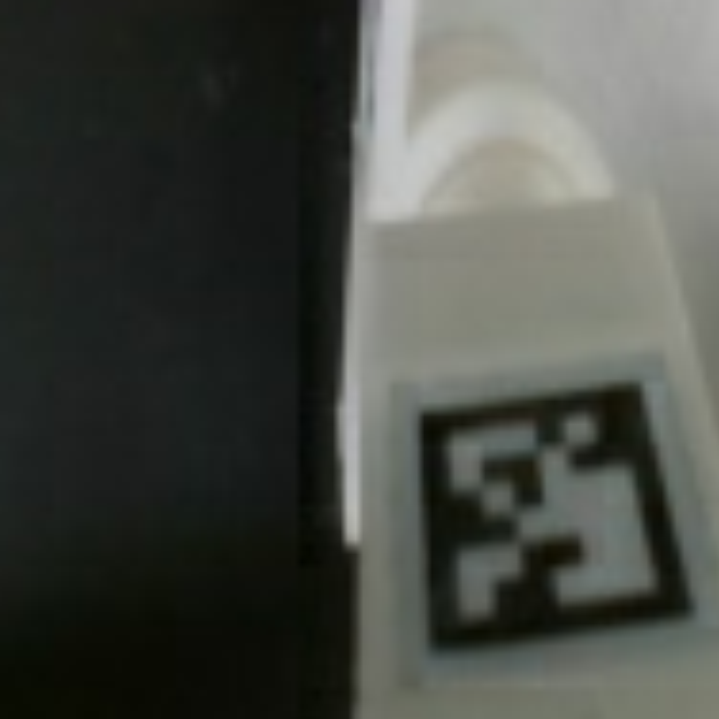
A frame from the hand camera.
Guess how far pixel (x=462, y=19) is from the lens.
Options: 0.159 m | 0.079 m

0.159 m

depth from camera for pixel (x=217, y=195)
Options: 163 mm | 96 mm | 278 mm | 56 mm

163 mm

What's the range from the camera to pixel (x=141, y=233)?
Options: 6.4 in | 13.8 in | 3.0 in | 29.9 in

6.4 in

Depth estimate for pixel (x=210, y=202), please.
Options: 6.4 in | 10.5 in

6.4 in

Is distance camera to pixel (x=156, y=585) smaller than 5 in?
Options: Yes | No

No

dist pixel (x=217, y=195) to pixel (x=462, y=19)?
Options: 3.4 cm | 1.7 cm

3.4 cm

